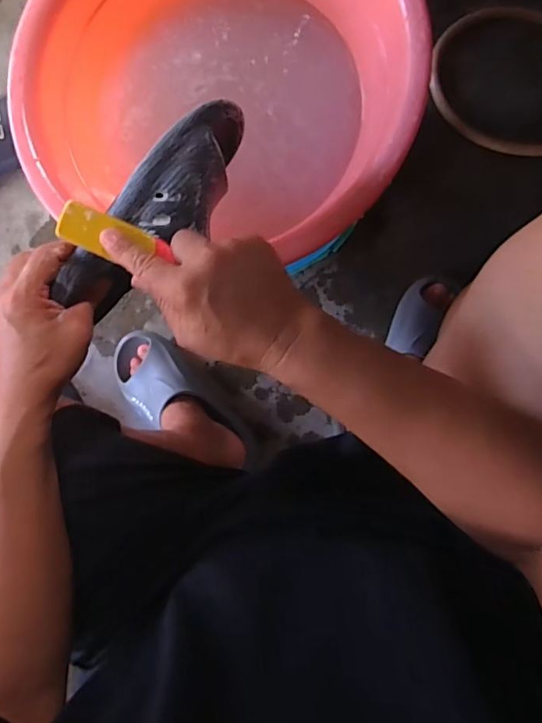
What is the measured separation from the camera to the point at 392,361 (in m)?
0.375

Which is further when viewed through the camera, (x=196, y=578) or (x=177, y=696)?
(x=196, y=578)

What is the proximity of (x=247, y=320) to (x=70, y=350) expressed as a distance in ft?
0.533

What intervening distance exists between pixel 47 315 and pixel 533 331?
1.258ft

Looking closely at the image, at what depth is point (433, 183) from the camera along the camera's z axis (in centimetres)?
79.6

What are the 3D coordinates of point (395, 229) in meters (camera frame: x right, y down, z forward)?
(0.197, -0.216, 0.813)

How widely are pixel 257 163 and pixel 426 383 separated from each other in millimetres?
397

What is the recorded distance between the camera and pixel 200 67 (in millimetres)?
626

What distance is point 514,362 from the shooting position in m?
0.421

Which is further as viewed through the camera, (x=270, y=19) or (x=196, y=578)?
(x=270, y=19)

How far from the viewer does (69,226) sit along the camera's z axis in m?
0.394

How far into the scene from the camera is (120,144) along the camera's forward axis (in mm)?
642

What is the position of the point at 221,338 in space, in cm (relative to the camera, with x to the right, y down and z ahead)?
(-3.7, -2.0, 37.7)

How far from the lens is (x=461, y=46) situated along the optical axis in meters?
0.765

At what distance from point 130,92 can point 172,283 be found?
0.413m

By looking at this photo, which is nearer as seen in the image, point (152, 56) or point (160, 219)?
point (160, 219)

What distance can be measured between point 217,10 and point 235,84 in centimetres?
9.6

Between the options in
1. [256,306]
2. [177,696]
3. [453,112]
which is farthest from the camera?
[453,112]

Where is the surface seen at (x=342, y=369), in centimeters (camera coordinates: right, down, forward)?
(5.0, 0.2, 37.8)

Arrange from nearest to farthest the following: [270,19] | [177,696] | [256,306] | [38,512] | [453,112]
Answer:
[177,696] → [256,306] → [38,512] → [270,19] → [453,112]

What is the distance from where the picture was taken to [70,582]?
445 millimetres

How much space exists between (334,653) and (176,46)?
665 mm

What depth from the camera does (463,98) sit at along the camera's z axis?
31.44 inches
